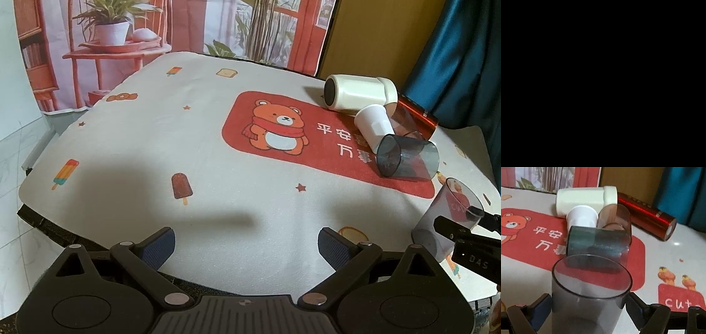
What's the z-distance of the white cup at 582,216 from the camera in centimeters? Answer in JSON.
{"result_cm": 31.4}
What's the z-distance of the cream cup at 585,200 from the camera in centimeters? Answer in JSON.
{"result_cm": 36.5}
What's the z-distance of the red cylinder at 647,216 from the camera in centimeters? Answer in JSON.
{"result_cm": 39.5}
